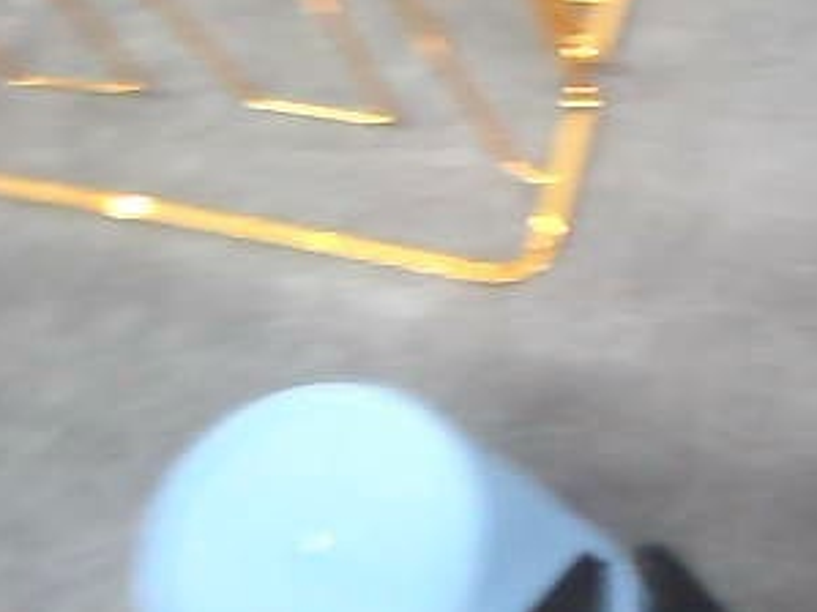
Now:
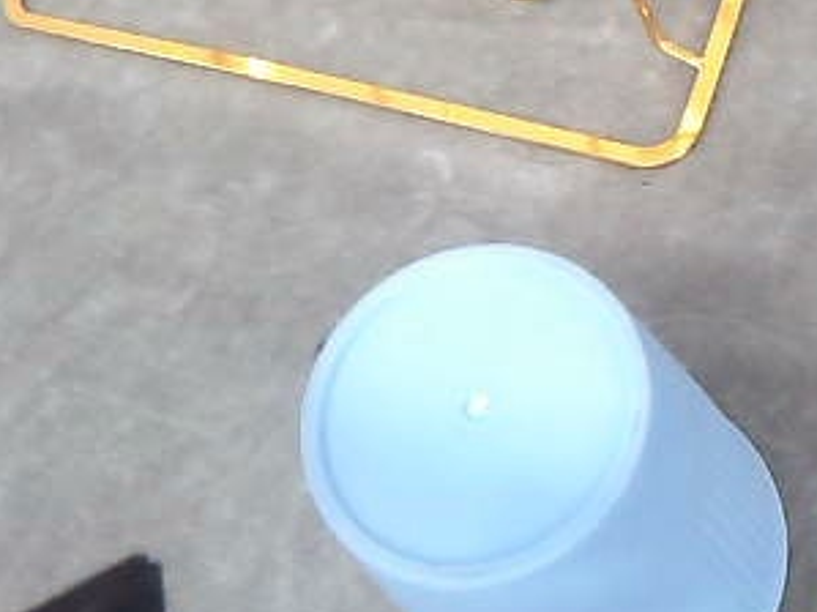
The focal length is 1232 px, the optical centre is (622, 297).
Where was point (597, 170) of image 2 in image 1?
[457, 289]
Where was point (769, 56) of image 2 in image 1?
[617, 171]
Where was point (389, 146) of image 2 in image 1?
[251, 275]
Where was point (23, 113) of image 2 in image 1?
out of view
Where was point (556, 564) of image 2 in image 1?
out of view
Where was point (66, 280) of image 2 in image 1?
out of view
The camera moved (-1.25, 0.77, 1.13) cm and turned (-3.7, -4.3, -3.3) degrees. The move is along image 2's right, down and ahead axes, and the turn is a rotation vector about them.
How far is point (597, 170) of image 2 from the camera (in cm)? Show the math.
Match in image 1: (457, 289)
Lens distortion: small
With the camera's turn undone = (457, 289) rotated by (3.7, 4.3, 3.3) degrees = (553, 203)
Disparity in x = 553 - 597 = -44 px
Pixels from centre = 553 - 622 = -69 px
Depth = (focal length * move right - pixels from centre * move ahead) / disparity = (1232 * (-1.25) - (-69) * 1.13) / (-44) = (-1540 - (-77.97)) / (-44) = -1462.03 / (-44) = 33.2 cm
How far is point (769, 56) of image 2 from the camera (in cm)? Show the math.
Match in image 1: (617, 171)
Lens distortion: small
With the camera's turn undone = (617, 171) rotated by (3.7, 4.3, 3.3) degrees = (720, 92)
Disparity in x = 720 - 769 = -49 px
Pixels from centre = 720 - 622 = 98 px
Depth = (focal length * move right - pixels from centre * move ahead) / disparity = (1232 * (-1.25) - 98 * 1.13) / (-49) = (-1540 - 110.74) / (-49) = -1650.74 / (-49) = 33.7 cm
